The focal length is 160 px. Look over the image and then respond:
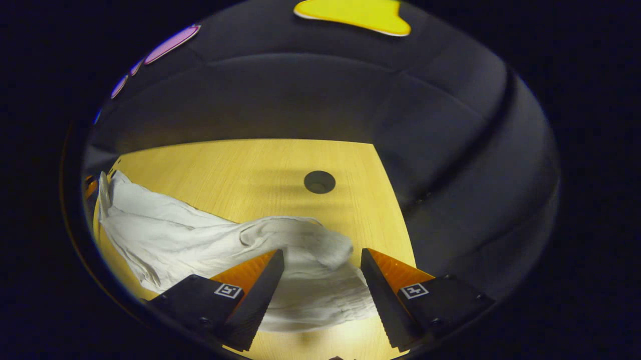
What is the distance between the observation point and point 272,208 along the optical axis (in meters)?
0.24

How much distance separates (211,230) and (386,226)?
0.866 ft

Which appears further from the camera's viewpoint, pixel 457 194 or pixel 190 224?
pixel 457 194

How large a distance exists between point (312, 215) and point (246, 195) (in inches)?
4.66

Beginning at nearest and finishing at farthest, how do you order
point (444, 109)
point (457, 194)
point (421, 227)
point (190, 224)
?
point (190, 224), point (444, 109), point (457, 194), point (421, 227)

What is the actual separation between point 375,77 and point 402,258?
1.097 feet

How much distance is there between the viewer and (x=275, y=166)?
306 millimetres

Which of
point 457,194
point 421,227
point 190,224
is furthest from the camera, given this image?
point 421,227

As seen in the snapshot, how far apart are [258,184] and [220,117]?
0.19 m

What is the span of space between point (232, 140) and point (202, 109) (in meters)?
0.14

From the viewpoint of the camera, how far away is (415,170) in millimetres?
433

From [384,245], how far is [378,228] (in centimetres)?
3.3

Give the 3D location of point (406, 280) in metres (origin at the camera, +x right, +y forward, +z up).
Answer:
(0.054, 0.073, -0.070)

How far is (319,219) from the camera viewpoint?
232 mm

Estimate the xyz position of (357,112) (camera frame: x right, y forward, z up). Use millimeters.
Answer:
(72, 286, 164)

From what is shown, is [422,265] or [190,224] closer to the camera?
[190,224]

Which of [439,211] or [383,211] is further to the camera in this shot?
[439,211]

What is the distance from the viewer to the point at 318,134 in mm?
348

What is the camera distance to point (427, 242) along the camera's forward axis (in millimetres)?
395

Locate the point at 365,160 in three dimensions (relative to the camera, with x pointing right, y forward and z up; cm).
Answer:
(10.2, 35.8, 6.2)

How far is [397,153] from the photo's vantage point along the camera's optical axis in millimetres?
398

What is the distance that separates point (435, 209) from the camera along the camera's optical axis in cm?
39.4

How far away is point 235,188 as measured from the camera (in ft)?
0.83
